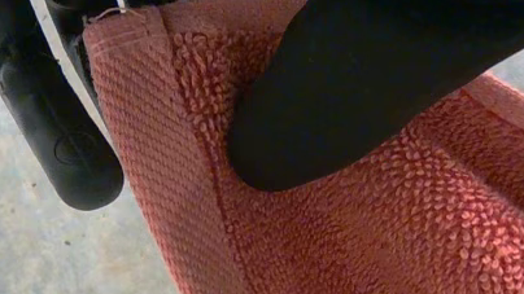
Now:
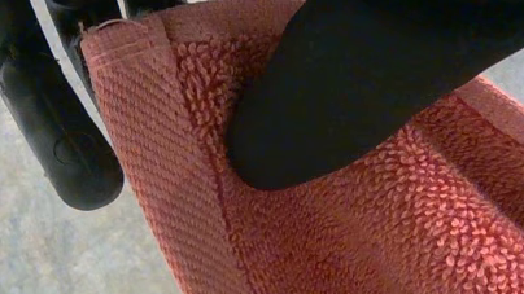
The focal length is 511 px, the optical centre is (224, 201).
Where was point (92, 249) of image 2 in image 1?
out of view
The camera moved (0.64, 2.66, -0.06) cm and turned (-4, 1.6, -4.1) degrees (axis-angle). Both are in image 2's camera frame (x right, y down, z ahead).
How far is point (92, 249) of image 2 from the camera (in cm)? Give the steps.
In image 1: out of view, so can't triangulate
Depth by eye ~ 65.1 cm
